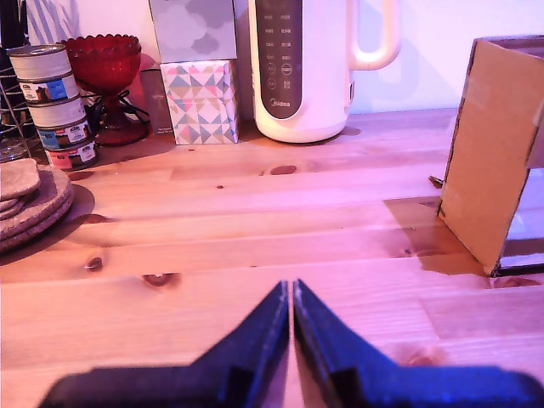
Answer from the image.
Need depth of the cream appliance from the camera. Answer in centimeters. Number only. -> 51.0
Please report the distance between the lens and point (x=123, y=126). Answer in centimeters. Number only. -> 64.5
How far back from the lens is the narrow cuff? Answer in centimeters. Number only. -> narrow cuff not found
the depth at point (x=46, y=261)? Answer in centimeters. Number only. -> 38.6
